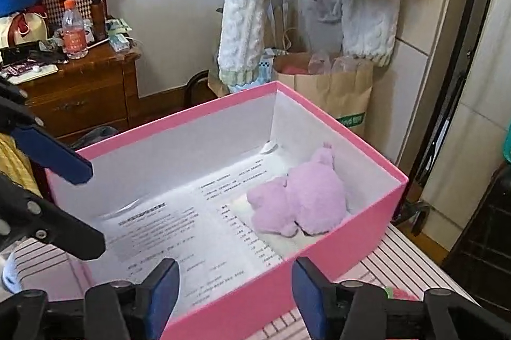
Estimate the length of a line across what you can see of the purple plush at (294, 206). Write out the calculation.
Real size ≈ 10.0 cm
Opposite edges: (256, 230), (340, 180)
Size in the image = √((340 - 256)² + (230 - 180)²) = 98 px
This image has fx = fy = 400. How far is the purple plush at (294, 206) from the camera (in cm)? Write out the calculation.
Depth = focal length × real size / size in the image = 400 × 10.0 / 98 = 40.8 cm
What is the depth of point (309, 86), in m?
1.077
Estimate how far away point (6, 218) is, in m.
0.143
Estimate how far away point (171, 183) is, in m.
0.454
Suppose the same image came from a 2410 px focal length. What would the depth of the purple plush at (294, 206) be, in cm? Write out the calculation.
Depth = focal length × real size / size in the image = 2410 × 10.0 / 98 = 245.9 cm
